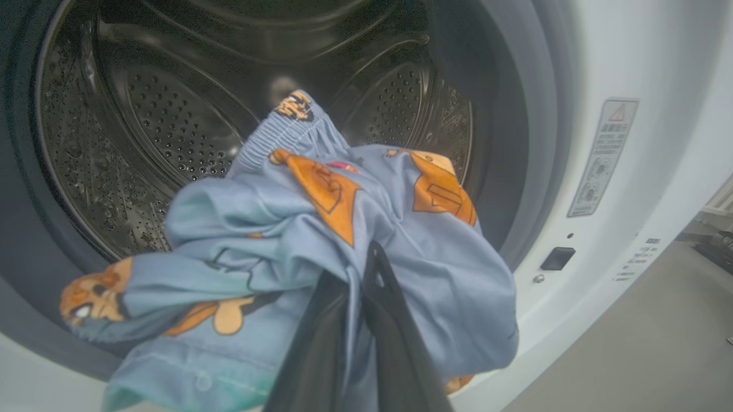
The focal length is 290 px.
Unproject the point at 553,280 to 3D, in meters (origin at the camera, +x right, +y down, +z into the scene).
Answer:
(0.149, 0.060, 0.226)

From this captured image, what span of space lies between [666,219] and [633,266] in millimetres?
46

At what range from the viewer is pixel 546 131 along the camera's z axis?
0.455ft

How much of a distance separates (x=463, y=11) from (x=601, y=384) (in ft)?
2.908

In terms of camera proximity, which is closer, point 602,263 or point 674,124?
point 674,124

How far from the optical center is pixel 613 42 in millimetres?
119

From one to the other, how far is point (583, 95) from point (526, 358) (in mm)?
242

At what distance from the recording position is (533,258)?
204 millimetres

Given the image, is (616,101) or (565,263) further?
(565,263)

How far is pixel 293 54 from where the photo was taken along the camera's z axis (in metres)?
0.357

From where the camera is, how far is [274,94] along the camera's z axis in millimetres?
386

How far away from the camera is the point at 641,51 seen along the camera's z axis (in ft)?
0.405

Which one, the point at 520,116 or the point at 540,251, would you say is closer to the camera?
the point at 520,116

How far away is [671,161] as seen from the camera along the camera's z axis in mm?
157

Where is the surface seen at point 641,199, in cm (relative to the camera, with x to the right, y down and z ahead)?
(17.6, -0.4, 17.7)

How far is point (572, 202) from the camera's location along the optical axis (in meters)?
0.179

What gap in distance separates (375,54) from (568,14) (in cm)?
31.3
